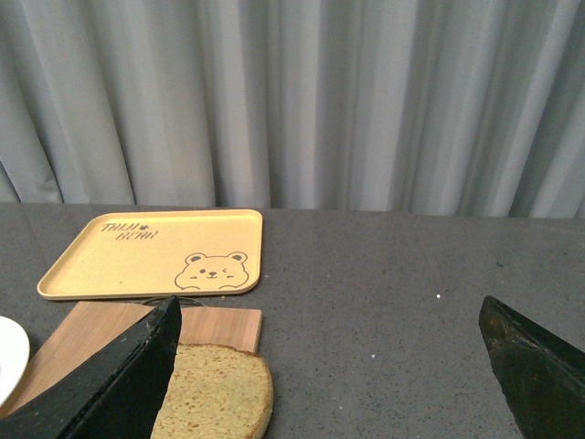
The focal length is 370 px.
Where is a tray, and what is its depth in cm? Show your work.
Pixel: (192, 251)
Edges: (59, 257), (260, 251)
Span in pixels = sqrt((260 - 59)^2 + (257 - 251)^2) = 201 px
Real span ≈ 31.7 cm
Distance = focal length * real span / span in pixels = 370 * 31.7 / 201 = 58.4 cm
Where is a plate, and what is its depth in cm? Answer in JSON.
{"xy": [15, 347], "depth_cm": 39.5}
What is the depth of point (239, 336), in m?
0.42
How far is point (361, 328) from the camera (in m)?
0.45
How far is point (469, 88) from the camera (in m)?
0.59
